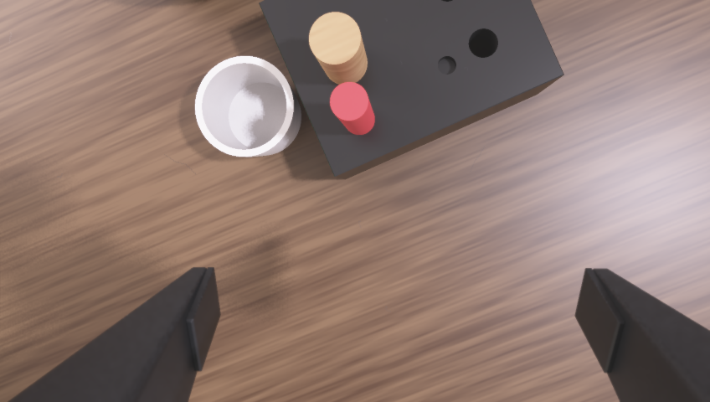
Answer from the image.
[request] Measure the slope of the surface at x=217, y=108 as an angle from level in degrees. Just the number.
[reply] 85
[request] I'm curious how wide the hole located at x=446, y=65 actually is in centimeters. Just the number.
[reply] 1
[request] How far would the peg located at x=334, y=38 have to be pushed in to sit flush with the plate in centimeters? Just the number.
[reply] 5
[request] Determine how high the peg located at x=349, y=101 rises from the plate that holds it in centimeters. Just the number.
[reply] 6
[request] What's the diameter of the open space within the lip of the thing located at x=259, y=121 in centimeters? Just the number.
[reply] 5
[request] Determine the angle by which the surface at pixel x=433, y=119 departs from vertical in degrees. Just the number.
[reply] 90
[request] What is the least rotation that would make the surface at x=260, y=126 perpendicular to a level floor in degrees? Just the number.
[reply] 90
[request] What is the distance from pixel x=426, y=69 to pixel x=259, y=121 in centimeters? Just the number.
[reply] 12
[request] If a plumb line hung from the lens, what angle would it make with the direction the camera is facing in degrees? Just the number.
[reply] 5
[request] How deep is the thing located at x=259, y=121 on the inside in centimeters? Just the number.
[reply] 4
